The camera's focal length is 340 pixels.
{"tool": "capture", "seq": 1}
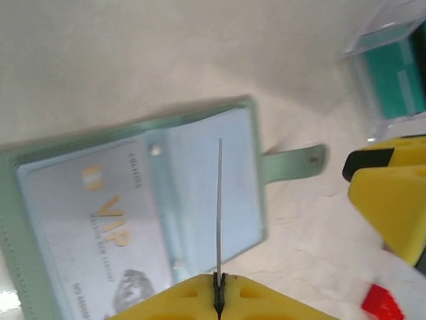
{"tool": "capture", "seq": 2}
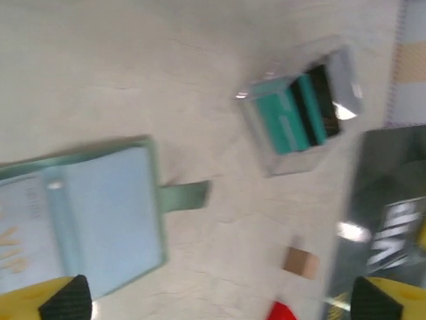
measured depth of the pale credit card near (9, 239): 18.8 cm
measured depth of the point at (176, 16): 27.3 cm
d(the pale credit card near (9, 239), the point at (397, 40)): 76.0 cm
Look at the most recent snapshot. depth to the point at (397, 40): 69.3 cm
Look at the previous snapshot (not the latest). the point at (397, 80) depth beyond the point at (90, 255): 12.4 cm
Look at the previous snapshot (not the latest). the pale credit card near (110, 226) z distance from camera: 17.1 cm
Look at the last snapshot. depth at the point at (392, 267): 13.0 cm
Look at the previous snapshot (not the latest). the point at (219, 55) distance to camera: 20.8 cm
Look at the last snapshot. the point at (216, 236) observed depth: 33.1 cm
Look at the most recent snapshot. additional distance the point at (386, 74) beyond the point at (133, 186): 41.1 cm
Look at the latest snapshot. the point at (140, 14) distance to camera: 24.9 cm
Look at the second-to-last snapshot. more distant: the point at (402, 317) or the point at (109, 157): the point at (402, 317)
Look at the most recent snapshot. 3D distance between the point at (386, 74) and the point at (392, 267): 62.5 cm
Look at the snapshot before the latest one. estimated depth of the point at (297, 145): 26.2 cm
